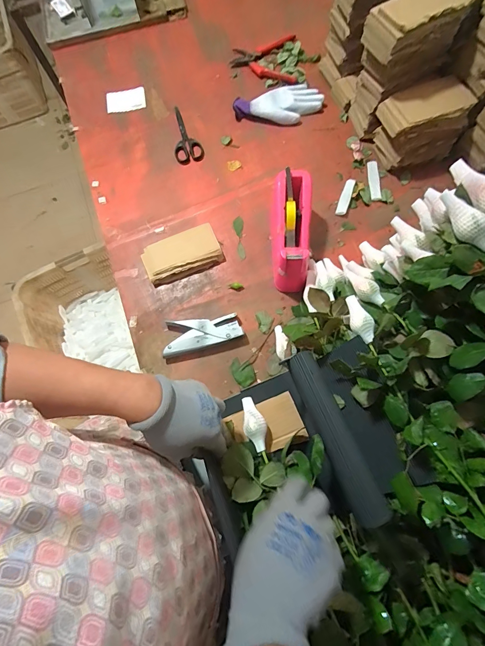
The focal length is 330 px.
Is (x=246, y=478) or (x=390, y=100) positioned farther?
(x=390, y=100)

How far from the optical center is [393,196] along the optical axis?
2.300 feet

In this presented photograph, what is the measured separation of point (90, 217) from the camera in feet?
5.61

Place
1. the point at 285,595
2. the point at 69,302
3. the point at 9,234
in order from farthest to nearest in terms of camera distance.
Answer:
1. the point at 9,234
2. the point at 69,302
3. the point at 285,595

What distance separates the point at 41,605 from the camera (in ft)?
0.53

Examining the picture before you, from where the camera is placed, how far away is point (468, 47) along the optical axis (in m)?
0.62

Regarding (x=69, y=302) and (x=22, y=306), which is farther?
(x=69, y=302)

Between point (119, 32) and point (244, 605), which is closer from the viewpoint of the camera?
point (244, 605)

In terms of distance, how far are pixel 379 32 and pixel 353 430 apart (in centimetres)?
67.7

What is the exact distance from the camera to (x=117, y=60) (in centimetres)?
83.6

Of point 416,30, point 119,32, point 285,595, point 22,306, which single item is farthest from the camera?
point 22,306

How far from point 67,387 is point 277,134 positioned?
69.9 cm

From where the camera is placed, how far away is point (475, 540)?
40.8 cm

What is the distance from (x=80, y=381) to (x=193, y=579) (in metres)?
0.22

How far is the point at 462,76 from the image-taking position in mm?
647

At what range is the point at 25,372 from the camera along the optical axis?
1.076 feet

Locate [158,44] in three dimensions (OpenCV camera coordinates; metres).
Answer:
(-0.214, -0.711, 0.838)

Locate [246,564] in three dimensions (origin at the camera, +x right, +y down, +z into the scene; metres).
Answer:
(0.003, 0.218, 0.297)

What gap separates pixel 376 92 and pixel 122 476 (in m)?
0.79

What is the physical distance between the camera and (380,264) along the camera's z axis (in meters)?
0.58

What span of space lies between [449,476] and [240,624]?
291mm

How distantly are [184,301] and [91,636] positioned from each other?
1.731 feet

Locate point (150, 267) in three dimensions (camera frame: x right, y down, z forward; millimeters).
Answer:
(-184, -111, 659)
